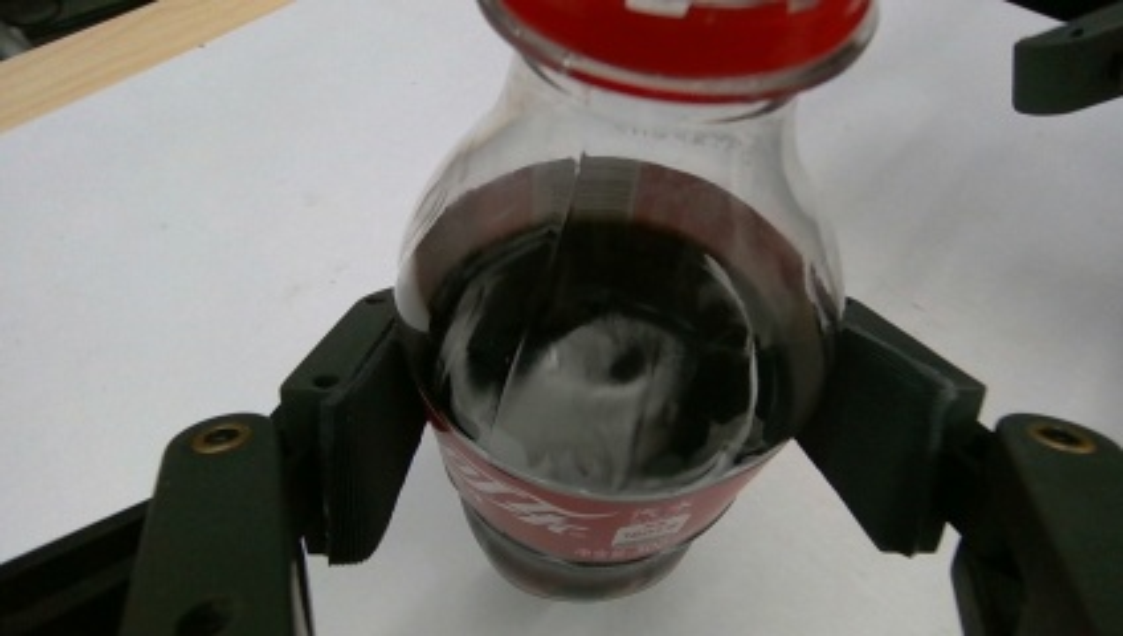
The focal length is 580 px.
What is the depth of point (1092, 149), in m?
0.302
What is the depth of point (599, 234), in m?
0.068
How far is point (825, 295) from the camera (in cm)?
8.1
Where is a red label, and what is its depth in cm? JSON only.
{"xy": [584, 528], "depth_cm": 8.4}
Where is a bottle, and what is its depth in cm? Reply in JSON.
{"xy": [618, 292], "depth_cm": 6.8}
